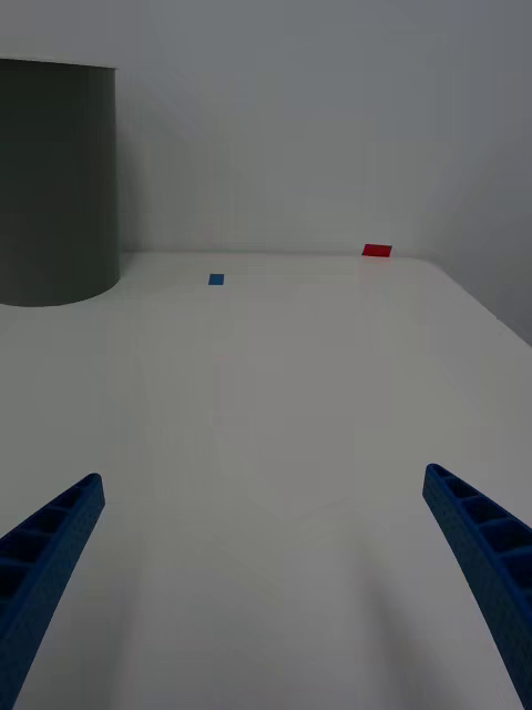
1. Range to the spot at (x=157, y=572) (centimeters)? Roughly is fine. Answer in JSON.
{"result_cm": 22}
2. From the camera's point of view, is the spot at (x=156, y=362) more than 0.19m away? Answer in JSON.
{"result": true}
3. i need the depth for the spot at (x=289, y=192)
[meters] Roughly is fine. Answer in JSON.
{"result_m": 0.61}
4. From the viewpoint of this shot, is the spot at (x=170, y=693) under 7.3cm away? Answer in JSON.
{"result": false}
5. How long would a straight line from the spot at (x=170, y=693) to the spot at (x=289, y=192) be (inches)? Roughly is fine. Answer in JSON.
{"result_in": 23}
